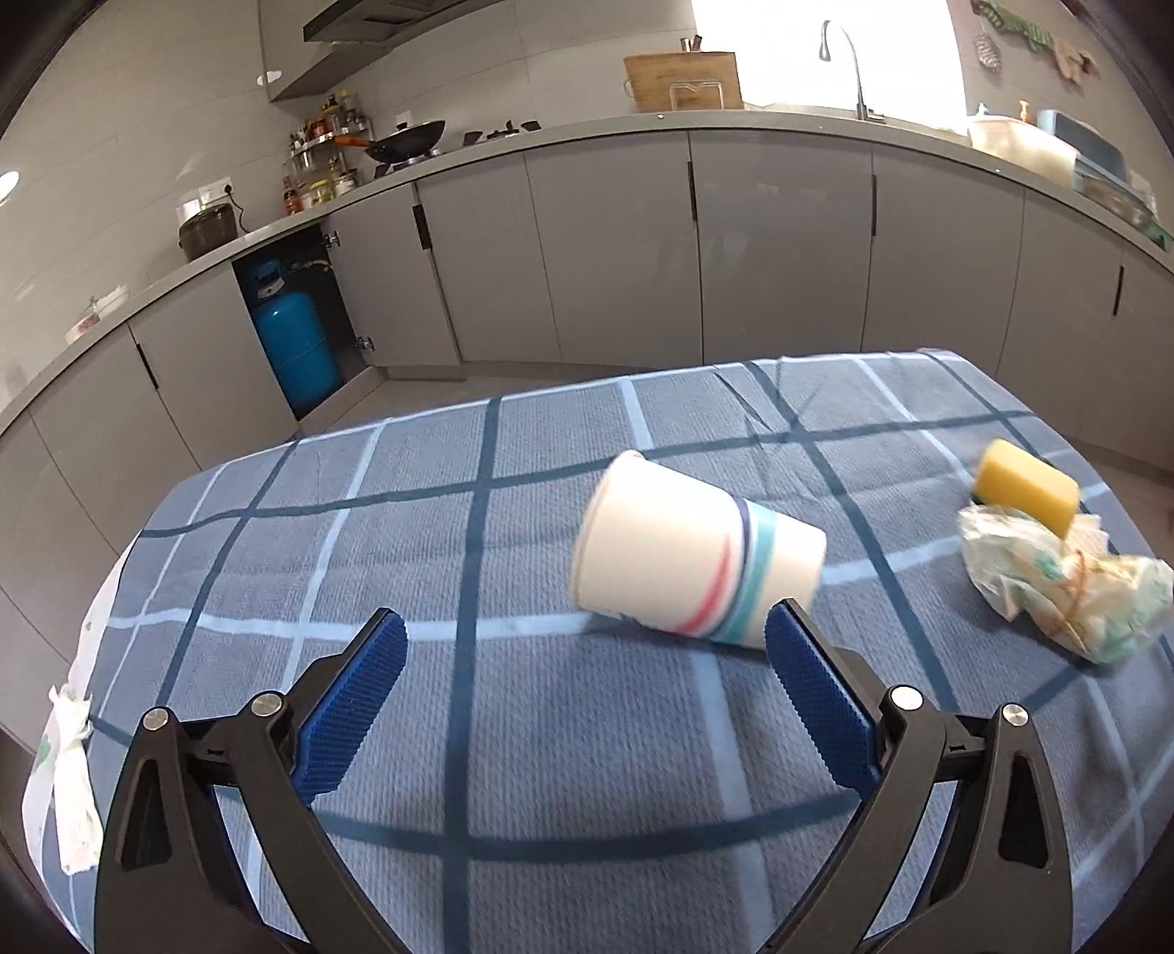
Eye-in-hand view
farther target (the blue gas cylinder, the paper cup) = the blue gas cylinder
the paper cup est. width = 57mm
